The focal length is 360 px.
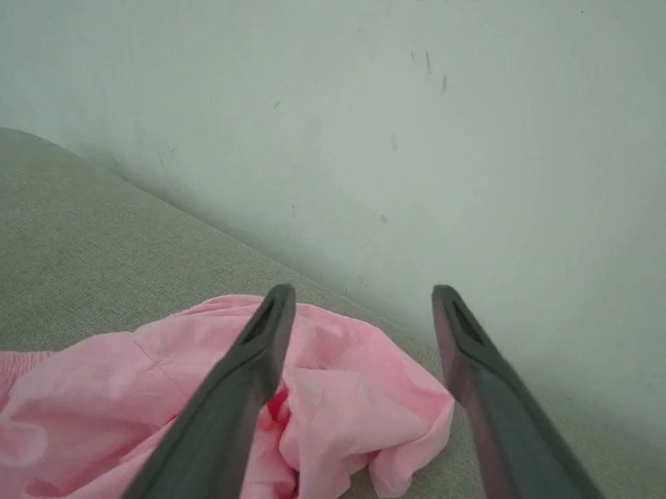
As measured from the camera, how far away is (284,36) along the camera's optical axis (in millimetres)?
343

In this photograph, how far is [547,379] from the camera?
38.4cm

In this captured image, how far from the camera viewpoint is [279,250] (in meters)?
0.519

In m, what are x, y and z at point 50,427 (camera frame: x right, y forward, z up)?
(-0.147, 0.195, -0.093)

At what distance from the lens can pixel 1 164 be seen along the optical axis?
473 mm

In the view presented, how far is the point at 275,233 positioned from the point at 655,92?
42.2 centimetres

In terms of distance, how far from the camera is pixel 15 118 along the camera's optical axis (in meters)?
0.668

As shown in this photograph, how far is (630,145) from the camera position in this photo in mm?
253

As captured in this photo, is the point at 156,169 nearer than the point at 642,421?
No

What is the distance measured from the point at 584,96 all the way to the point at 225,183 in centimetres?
41.5

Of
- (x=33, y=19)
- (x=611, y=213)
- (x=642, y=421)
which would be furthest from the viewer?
(x=33, y=19)

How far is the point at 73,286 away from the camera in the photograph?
32.8 cm

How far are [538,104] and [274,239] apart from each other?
359 mm

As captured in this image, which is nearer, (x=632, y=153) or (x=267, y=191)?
(x=632, y=153)

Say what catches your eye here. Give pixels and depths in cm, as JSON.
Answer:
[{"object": "garment", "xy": [142, 412], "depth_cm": 21.0}]

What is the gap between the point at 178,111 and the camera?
1.519 ft

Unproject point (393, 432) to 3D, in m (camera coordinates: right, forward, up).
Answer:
(0.037, 0.215, -0.111)

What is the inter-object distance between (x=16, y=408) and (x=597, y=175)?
1.348 ft
